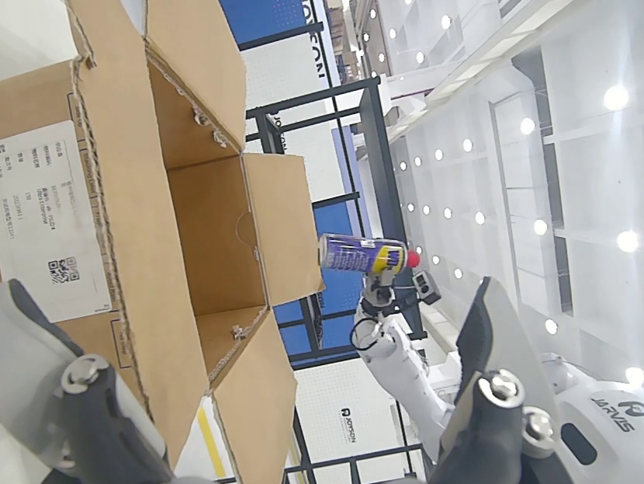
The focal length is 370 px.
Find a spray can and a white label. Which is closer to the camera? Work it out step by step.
Spray can: at (341, 252), depth ≈ 64.9 cm
White label: at (41, 221), depth ≈ 24.3 cm
Compare the depths: 24.3 < 64.9
Closer: white label
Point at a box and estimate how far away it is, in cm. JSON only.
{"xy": [103, 181], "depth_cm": 12.1}
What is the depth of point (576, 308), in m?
4.78
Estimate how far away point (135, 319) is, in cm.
12.7
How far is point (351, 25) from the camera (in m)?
6.02
